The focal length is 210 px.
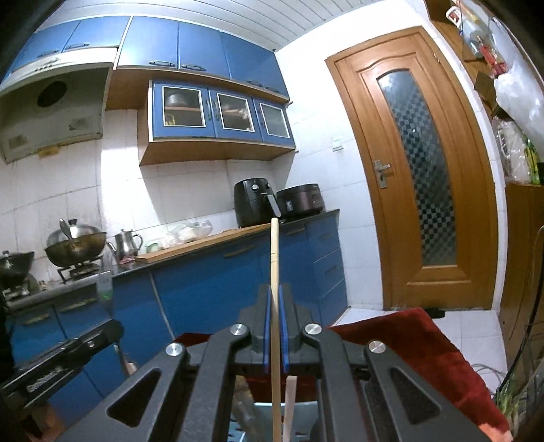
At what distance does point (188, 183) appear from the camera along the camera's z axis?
122.3 cm

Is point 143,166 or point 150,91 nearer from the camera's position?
point 150,91

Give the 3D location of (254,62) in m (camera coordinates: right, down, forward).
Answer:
(-0.137, -1.327, 1.180)

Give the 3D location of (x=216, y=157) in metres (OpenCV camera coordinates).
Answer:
(-0.381, -0.535, 1.316)

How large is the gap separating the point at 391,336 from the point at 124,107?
5.262 ft

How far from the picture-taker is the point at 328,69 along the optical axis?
115.3cm

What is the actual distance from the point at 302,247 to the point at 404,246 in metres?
0.690

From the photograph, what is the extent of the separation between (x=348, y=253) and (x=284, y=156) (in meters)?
0.920

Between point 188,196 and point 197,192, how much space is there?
0.072 meters

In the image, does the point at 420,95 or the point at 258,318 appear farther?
the point at 420,95

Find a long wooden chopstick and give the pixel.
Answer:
(274, 252)

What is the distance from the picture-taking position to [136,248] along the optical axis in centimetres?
89.1

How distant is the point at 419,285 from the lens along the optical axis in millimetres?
1104

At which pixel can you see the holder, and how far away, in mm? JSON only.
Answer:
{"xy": [304, 413], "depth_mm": 115}

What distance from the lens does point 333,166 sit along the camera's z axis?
1.380 m

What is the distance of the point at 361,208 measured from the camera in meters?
1.318

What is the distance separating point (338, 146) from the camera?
4.294 ft

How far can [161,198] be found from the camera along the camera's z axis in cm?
109.1

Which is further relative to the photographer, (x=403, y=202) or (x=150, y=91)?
(x=403, y=202)
